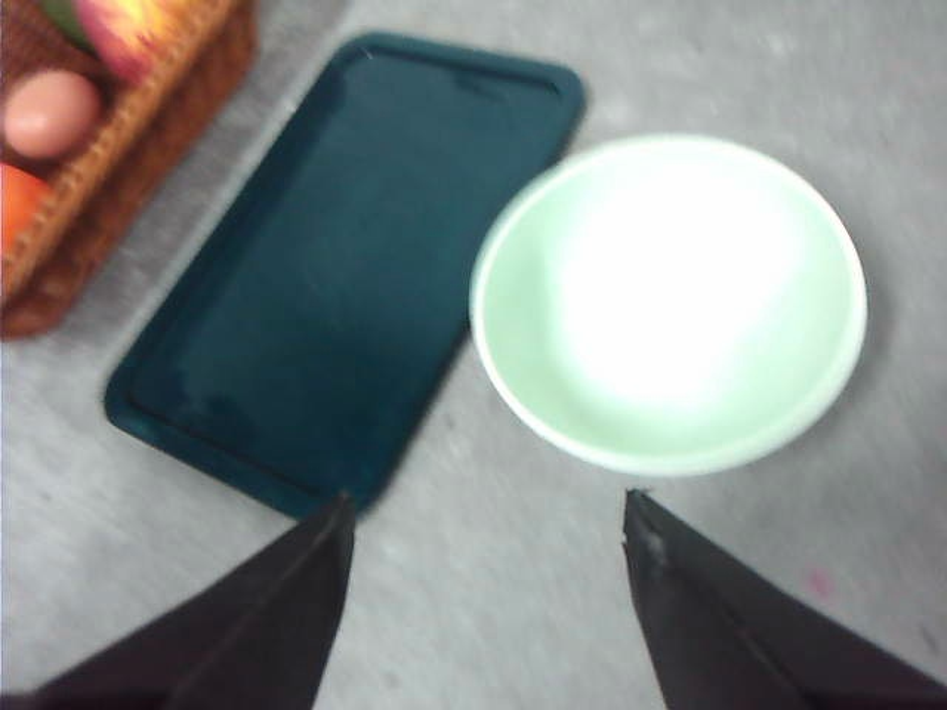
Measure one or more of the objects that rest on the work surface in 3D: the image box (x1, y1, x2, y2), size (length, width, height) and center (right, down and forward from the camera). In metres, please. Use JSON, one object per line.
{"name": "light green bowl", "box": [471, 136, 866, 475], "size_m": [0.135, 0.135, 0.054], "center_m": [0.073, -0.017, 0.270]}

